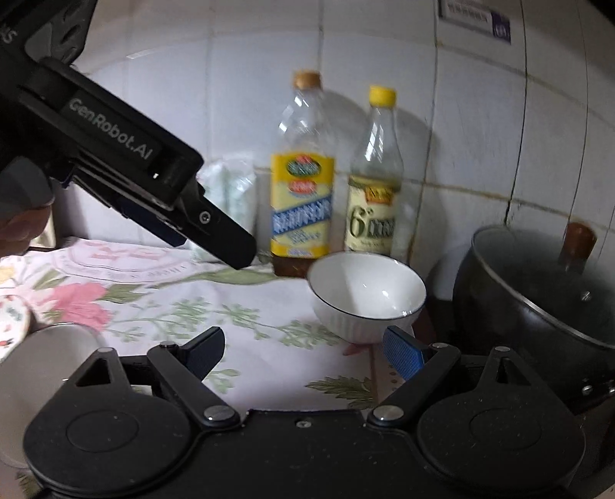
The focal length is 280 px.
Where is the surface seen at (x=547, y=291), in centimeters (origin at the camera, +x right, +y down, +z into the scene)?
(28.7, 2.9, 24.4)

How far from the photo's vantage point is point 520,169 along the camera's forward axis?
31.9cm

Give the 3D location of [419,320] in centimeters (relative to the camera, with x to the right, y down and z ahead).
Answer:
(13.5, 6.2, 30.7)

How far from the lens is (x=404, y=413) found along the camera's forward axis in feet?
0.183

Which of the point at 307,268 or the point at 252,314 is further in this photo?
the point at 307,268

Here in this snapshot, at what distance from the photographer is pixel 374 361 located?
0.835 feet

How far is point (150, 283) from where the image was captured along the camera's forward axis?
0.349 metres

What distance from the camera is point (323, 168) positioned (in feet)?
1.016

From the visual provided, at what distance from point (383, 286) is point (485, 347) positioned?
0.131 meters

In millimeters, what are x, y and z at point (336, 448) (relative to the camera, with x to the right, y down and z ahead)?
(7, 36, 47)

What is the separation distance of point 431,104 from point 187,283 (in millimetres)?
398

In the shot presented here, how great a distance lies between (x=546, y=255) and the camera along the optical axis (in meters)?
0.248

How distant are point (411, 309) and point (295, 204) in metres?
0.175

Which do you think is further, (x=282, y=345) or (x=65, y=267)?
(x=65, y=267)

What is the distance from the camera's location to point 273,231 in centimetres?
35.3

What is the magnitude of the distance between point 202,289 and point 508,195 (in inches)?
18.05

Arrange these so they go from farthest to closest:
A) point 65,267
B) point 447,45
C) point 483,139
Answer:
point 65,267
point 483,139
point 447,45

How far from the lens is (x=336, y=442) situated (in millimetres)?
49

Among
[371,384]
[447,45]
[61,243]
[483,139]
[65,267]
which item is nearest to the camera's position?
[371,384]

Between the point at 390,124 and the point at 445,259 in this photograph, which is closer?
the point at 390,124

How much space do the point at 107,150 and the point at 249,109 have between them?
0.317 metres

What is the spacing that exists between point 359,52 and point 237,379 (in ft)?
1.294

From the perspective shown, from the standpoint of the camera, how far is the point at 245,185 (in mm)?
362
